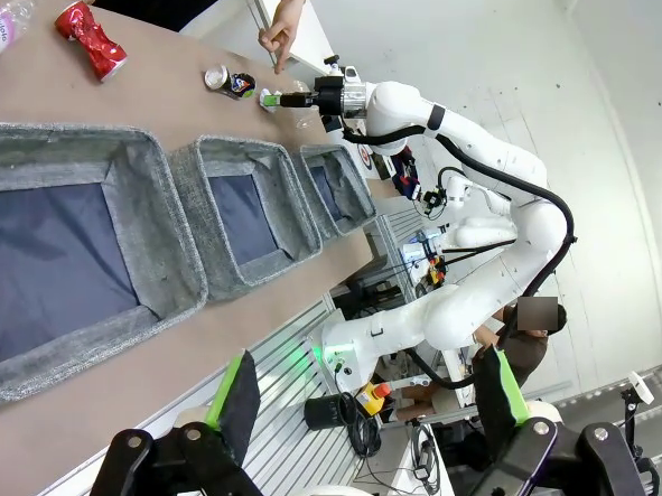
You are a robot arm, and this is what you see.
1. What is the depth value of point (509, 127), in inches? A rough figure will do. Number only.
126
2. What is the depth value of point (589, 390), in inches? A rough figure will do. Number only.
126
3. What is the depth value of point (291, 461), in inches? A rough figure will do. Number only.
31
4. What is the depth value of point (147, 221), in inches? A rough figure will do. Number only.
18
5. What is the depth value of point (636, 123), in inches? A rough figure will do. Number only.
95
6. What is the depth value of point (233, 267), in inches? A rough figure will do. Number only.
20
